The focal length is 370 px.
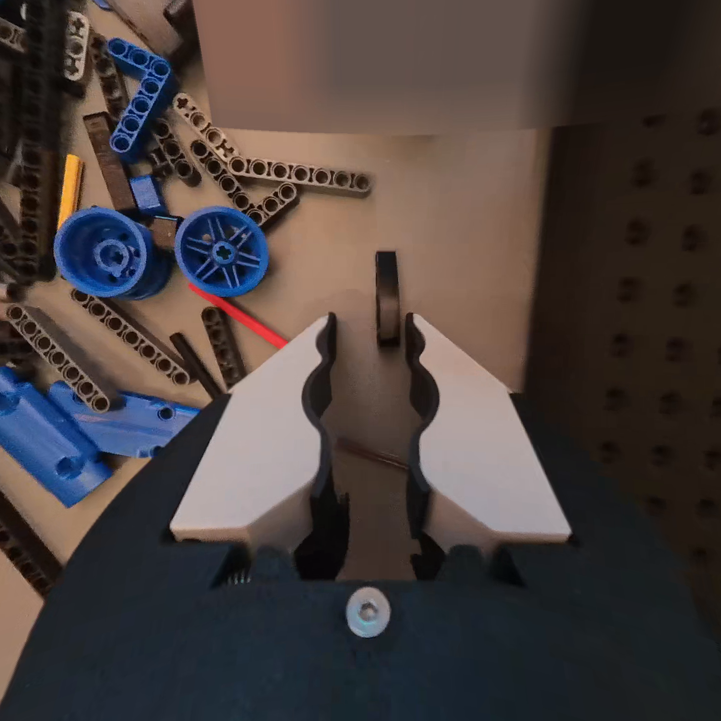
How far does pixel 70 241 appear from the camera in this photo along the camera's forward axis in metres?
0.132

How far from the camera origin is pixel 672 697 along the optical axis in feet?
0.143

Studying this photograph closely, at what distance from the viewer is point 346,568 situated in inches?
6.54

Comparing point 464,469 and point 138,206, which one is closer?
point 464,469

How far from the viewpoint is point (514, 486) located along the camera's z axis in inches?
2.74

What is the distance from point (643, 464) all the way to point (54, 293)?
24.6 centimetres

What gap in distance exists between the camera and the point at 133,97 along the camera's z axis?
13.5 cm

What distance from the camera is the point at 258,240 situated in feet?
0.438

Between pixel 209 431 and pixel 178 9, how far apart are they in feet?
0.460

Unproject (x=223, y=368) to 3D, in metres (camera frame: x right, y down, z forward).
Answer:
(-0.055, 0.003, 0.148)

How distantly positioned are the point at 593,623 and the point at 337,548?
0.131 metres

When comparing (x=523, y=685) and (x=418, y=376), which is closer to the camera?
(x=523, y=685)

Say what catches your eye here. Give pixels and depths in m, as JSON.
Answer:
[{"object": "blue hubs", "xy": [220, 252], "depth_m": 0.132}]

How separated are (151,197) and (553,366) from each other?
171 millimetres

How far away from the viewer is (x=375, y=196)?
0.152m

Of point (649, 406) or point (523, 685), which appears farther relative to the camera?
point (649, 406)

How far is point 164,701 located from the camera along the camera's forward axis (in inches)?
1.68

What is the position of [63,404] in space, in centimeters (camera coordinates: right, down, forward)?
(-11.6, 1.7, 14.7)
